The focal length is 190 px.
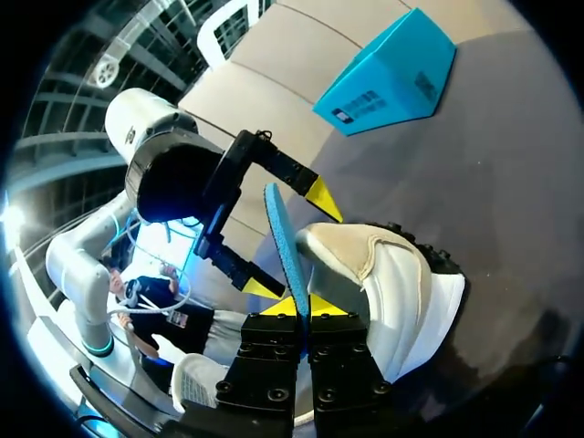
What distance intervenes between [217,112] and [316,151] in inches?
36.93

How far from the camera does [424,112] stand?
0.778 ft

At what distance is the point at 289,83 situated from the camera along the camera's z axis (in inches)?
57.35

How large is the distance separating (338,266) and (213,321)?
4.120ft

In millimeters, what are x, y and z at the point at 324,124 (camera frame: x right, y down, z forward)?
(188, -957, 1659)

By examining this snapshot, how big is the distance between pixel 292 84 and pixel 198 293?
96.65 inches

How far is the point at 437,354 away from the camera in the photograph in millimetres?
99

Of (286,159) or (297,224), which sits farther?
(297,224)

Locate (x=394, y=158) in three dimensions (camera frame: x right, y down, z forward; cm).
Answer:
(15.1, -11.2, 28.6)

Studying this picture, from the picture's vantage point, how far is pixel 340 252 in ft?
0.32

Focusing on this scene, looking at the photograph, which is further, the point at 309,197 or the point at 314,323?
the point at 309,197

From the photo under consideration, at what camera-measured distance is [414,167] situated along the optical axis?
0.23 m

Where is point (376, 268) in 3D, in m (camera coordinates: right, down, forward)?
(0.037, 0.023, 0.094)

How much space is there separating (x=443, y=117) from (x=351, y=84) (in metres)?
0.18

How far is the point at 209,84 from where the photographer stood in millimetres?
1191

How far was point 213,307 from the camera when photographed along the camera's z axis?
201.6 cm

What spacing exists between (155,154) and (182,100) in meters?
1.71

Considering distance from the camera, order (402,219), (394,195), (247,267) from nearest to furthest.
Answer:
(247,267) → (402,219) → (394,195)

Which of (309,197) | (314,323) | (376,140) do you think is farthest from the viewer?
(376,140)

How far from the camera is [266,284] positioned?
16.5 cm

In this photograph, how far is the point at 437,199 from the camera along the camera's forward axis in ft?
0.58

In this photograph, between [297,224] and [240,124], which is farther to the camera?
[240,124]

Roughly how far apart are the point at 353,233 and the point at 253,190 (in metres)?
1.67
